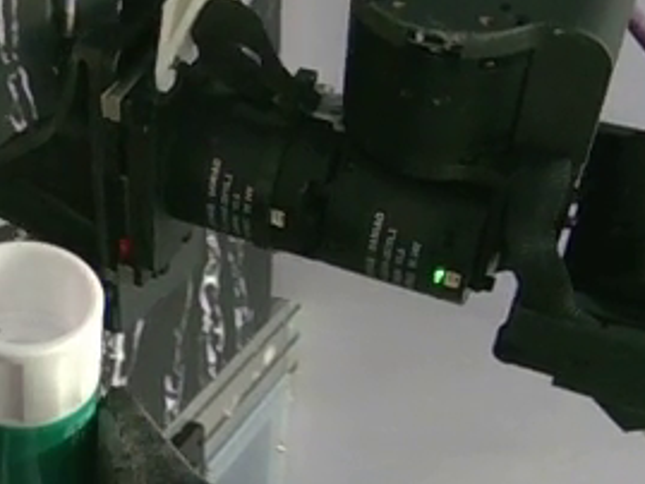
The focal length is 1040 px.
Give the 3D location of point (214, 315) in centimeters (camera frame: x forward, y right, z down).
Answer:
(74.3, -7.7, 5.2)

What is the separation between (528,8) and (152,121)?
0.118 meters

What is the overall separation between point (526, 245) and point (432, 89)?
0.056 m

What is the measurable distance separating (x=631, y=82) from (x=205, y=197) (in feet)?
1.518

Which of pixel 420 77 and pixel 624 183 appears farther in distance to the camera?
pixel 624 183

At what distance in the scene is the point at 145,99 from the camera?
13.11 inches

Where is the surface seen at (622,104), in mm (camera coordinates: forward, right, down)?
(757, 188, -90)

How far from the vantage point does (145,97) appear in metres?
0.333

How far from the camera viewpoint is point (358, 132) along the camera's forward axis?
32.4 centimetres

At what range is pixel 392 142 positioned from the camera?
0.318m

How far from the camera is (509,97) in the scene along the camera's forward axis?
0.995 ft

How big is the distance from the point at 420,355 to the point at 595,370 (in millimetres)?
553

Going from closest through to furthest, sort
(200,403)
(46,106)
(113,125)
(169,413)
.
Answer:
1. (113,125)
2. (46,106)
3. (169,413)
4. (200,403)

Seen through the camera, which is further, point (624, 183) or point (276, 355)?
point (276, 355)

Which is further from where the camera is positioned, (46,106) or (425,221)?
(46,106)

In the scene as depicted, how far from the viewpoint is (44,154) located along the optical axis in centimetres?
38.3

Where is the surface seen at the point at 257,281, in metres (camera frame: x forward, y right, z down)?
(0.819, -0.052, 0.030)

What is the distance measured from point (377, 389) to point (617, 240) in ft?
1.928

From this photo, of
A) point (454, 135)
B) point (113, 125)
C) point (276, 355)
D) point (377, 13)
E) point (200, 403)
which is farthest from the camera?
point (276, 355)

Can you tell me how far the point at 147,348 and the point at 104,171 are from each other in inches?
11.99

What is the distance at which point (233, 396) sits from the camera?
2.668 feet

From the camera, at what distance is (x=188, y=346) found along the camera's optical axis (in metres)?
0.706

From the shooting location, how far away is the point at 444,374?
88.2cm
